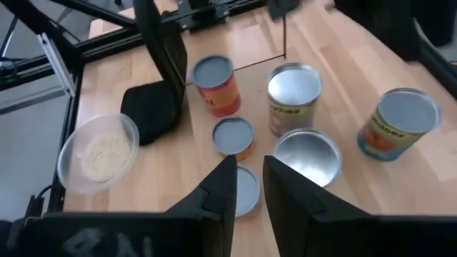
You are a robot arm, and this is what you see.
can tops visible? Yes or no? Yes
